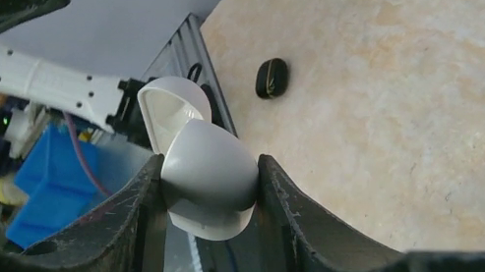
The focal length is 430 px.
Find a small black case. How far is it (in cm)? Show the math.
Position in the image: (273, 73)
Endpoints: (272, 59), (272, 97)
Span in the image = 97 - 59 = 38 px
Real span ≈ 4.9 cm
Depth = focal length × real span / span in the image = 430 × 4.9 / 38 = 55.4 cm
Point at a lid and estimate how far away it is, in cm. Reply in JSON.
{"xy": [172, 98], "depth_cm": 14.0}
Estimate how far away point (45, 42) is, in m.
0.798
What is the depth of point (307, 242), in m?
0.077
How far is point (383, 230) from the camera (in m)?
0.370
